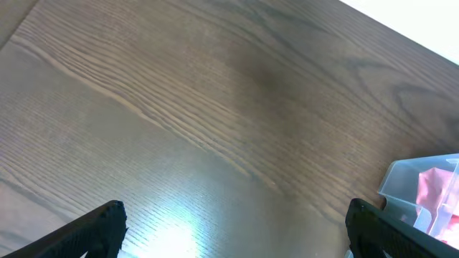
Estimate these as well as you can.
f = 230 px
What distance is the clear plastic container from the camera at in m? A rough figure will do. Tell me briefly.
Depth: 0.37 meters.
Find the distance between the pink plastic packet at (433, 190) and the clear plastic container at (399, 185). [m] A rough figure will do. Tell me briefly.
About 0.05 meters, straight-line.
